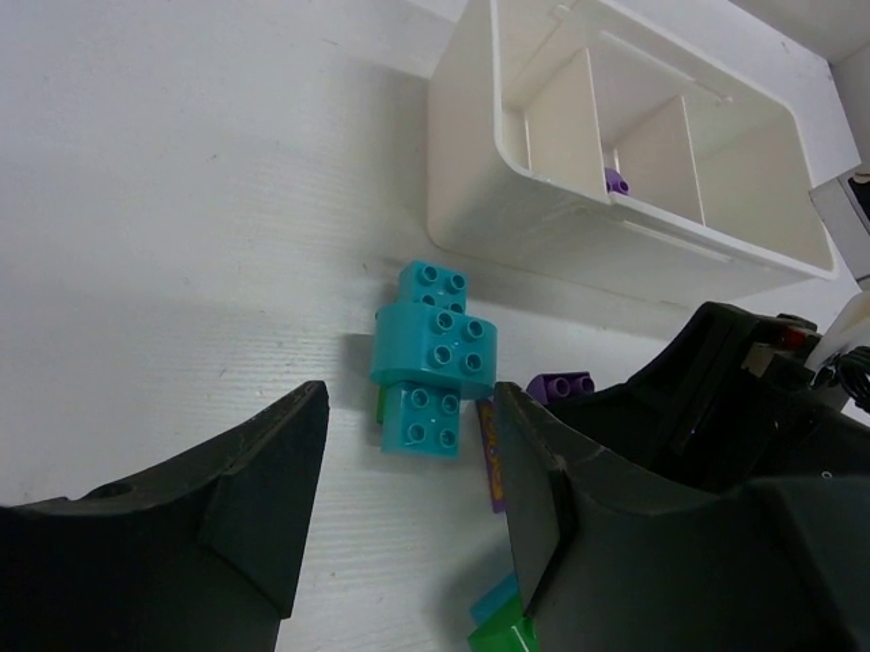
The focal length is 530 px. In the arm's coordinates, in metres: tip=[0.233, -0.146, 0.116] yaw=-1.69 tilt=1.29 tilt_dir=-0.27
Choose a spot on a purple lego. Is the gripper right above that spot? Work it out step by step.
Purple lego: at (548, 387)
Going straight down, the gripper lands at: (311, 449)
Error right in the picture ≈ 0.085 m
Error up in the picture ≈ 0.022 m
Picture right, in the arm's axes = (cos(yaw), sin(yaw)) = (cos(-1.69), sin(-1.69)) = (-0.119, -0.993)
Picture up, in the arm's axes = (-sin(yaw), cos(yaw)) = (0.993, -0.119)
Move = error right × picture right + error up × picture up = 0.085 × (-0.119, -0.993) + 0.022 × (0.993, -0.119) = (0.012, -0.087) m
Target = tip + move = (0.233, -0.146) + (0.012, -0.087) = (0.245, -0.233) m
Distance to move = √(0.012² + (-0.087)²) = 0.088 m
Lined up (within 0.02 m)? 0.088 ≥ 0.02, so no
